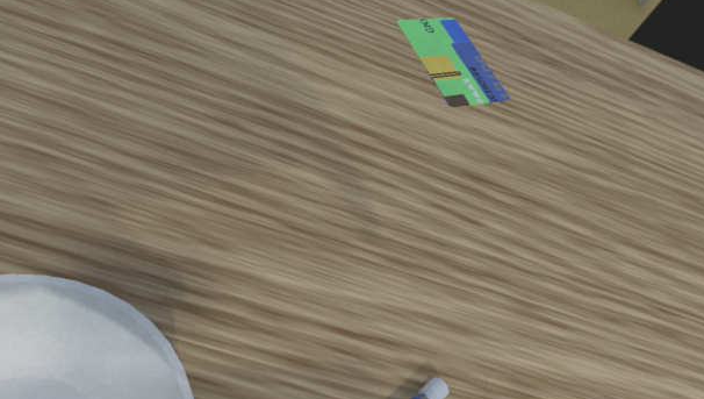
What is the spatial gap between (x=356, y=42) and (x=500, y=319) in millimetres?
208

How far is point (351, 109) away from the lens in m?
0.333

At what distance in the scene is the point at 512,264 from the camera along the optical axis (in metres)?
0.299

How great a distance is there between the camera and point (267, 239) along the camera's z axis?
0.871 ft

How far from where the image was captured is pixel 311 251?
0.268 meters

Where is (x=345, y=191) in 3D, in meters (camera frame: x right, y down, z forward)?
(-0.003, -0.004, 0.296)

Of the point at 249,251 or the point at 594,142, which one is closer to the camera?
the point at 249,251

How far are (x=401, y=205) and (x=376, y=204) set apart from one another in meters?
0.015

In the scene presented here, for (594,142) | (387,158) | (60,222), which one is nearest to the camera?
(60,222)

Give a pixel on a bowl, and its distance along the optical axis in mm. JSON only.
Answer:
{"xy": [21, 393], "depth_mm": 197}

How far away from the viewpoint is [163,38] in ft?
1.060

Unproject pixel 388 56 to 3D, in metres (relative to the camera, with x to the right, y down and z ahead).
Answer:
(0.025, -0.098, 0.373)

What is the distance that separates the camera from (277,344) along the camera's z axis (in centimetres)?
23.6

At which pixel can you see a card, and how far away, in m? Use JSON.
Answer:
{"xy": [452, 62], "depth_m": 0.388}

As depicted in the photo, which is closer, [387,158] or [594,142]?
[387,158]

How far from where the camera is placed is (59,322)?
20.1 cm

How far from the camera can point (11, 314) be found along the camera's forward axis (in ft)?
0.643

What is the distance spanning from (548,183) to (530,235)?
49 millimetres
